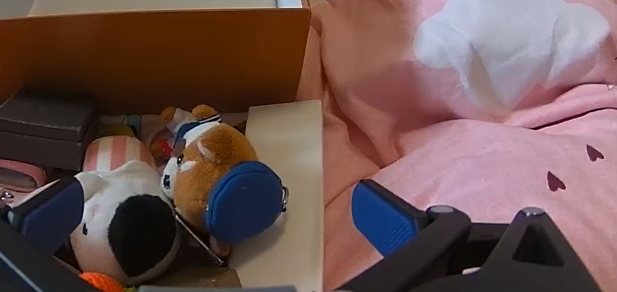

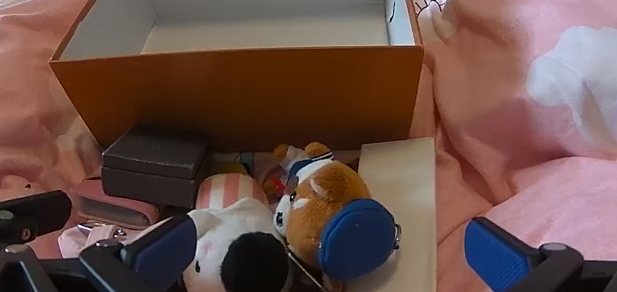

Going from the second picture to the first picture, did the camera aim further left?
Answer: No.
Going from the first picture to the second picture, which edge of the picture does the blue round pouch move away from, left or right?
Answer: Left.
